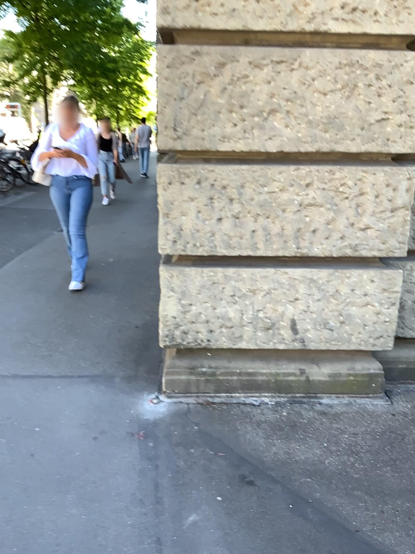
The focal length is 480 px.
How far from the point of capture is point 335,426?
7.87 ft

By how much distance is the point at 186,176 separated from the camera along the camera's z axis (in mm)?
2280

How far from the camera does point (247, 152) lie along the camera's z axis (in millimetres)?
2264

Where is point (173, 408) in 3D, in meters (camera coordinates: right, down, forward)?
(-0.18, 0.68, 2.52)

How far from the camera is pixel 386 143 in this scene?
2.25 meters

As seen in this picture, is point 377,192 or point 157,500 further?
point 377,192

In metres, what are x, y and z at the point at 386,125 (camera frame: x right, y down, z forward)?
(0.84, -0.71, 2.24)

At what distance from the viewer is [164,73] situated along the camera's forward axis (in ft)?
7.01

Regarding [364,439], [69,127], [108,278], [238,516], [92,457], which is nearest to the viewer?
[238,516]

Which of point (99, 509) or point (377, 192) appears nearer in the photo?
point (99, 509)

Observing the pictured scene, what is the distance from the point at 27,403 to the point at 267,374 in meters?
1.28

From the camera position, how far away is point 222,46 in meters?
2.14

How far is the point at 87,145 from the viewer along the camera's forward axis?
4.34 metres

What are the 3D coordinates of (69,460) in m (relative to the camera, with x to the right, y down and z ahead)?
(-0.60, 0.80, 2.11)

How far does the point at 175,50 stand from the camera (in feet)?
6.98

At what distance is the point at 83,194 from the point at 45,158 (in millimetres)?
480

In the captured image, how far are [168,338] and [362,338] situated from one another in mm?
1024

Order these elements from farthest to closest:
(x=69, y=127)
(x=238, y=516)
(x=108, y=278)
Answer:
(x=108, y=278)
(x=69, y=127)
(x=238, y=516)

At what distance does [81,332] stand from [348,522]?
2.22 m

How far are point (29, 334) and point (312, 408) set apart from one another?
1999 millimetres

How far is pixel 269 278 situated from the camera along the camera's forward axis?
245 cm

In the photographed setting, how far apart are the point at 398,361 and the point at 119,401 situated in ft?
5.06

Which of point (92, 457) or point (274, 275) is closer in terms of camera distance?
point (92, 457)
